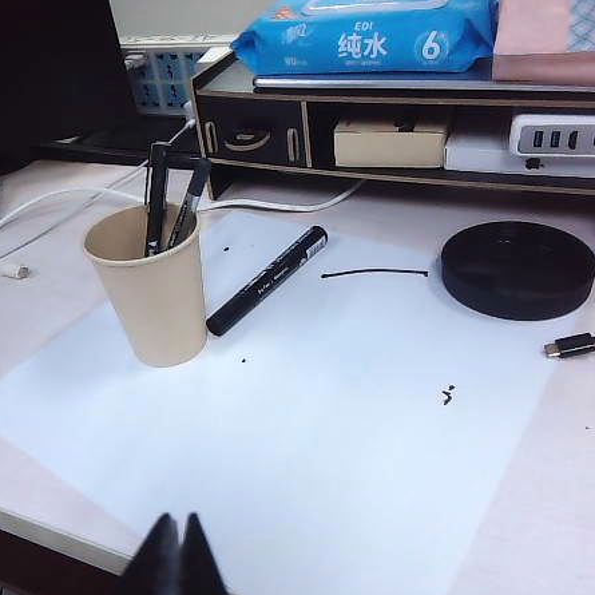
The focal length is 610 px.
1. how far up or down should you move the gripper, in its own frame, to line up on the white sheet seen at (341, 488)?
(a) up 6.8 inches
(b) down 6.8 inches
b
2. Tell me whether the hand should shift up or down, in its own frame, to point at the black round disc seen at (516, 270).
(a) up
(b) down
b
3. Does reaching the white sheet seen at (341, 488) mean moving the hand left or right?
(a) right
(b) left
a
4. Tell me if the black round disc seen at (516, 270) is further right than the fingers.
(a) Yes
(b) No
a
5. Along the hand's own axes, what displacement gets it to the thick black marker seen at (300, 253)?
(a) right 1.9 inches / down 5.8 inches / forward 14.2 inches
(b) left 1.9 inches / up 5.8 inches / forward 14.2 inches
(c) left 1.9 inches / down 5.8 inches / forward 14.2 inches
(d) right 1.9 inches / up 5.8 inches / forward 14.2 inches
a
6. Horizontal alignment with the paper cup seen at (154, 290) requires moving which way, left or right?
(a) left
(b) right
a
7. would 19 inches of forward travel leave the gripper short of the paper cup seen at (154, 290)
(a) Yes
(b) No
b
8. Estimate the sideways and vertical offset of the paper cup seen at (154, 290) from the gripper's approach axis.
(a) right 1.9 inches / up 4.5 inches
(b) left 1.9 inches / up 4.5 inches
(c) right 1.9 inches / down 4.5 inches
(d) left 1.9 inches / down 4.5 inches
d
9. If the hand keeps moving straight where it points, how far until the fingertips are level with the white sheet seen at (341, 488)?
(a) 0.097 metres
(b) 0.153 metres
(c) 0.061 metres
b
